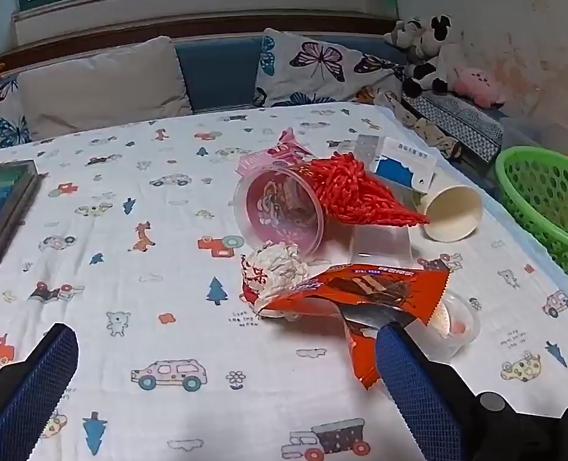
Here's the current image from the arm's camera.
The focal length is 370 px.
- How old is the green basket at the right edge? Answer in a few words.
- Can't tell from the photo.
- Estimate depth: the point at 155,341. (Unit: m)
- 0.266 m
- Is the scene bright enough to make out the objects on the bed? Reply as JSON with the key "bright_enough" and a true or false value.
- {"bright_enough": true}
- Which has the lower depth value, the crumpled paper ball near 279,268 or the point at 444,83?
- the crumpled paper ball near 279,268
- Which is closer to where the photo was taken from, the orange snack wrapper near 369,295 or the white paper cup near 453,208?
- the orange snack wrapper
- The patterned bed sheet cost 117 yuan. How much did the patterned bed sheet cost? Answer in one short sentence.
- The patterned bed sheet cost 117 yuan.
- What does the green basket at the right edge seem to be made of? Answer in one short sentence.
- It seems to be made of plastic.
